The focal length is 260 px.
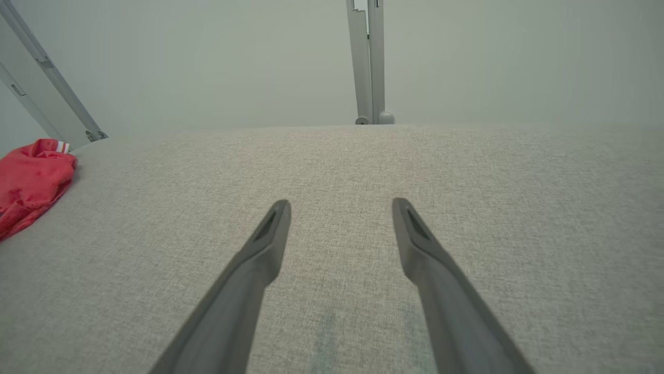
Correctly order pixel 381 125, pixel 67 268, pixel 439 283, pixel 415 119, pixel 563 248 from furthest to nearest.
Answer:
1. pixel 415 119
2. pixel 381 125
3. pixel 67 268
4. pixel 563 248
5. pixel 439 283

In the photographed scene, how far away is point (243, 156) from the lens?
12.43 inches

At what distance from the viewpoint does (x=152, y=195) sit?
274 mm

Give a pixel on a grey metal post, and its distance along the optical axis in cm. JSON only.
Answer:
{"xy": [363, 62], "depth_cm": 57.6}

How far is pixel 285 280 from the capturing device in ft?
0.566

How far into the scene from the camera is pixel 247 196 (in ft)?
0.810

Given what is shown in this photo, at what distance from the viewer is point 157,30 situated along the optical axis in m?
0.629

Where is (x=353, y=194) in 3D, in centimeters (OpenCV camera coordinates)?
(1.9, 0.7, 22.8)

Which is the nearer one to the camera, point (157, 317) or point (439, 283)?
point (439, 283)

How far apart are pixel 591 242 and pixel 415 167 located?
136 mm

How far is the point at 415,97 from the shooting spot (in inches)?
23.93

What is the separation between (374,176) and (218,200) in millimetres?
153

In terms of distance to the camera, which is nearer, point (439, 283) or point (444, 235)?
point (439, 283)

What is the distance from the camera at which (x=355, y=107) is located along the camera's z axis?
2.116 ft

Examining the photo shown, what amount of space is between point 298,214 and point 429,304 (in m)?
0.157

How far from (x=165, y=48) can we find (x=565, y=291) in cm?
87.6

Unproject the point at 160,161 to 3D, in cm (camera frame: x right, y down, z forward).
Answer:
(-22.9, -3.3, 33.7)

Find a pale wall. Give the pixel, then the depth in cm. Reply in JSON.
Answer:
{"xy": [207, 62], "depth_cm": 65.5}

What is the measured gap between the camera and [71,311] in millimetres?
179
